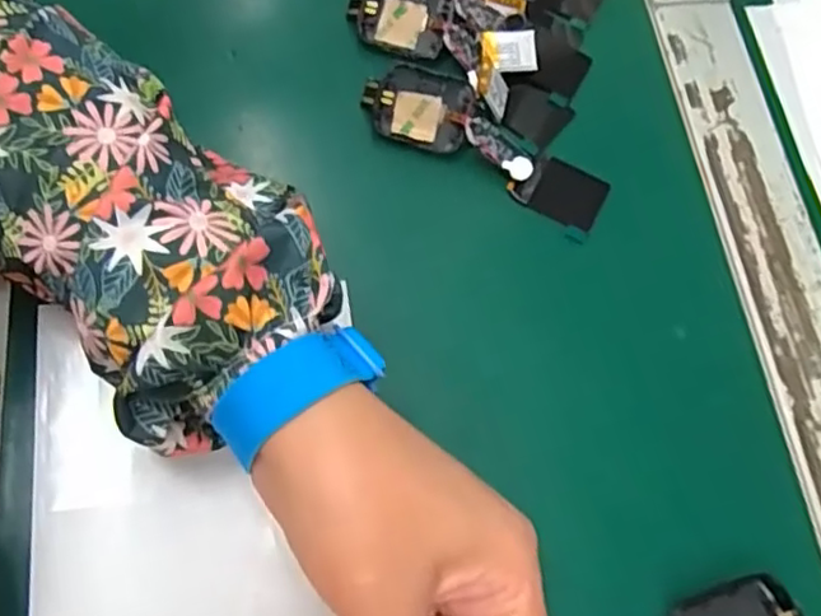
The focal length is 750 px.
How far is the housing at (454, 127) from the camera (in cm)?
32.8
